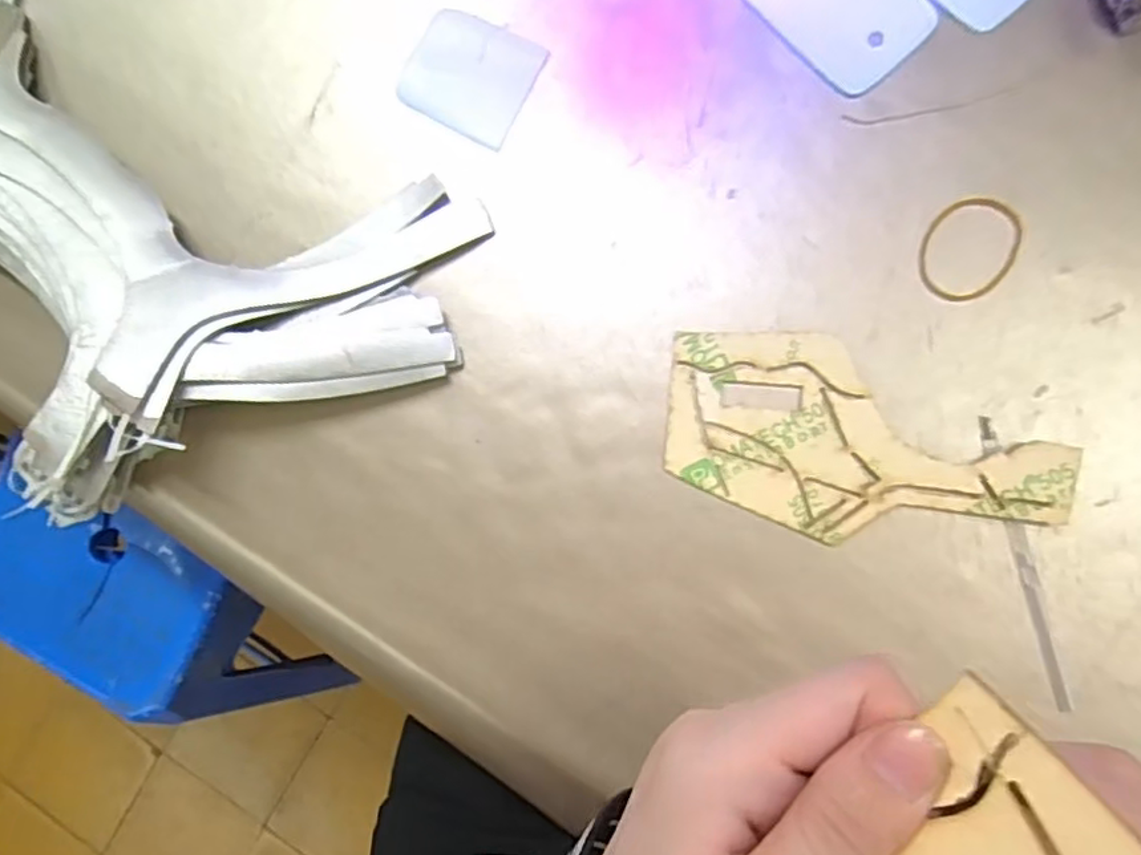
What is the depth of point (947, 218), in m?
0.324
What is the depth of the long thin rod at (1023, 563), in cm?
32.1
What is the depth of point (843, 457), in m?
0.327
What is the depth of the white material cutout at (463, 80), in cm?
36.4
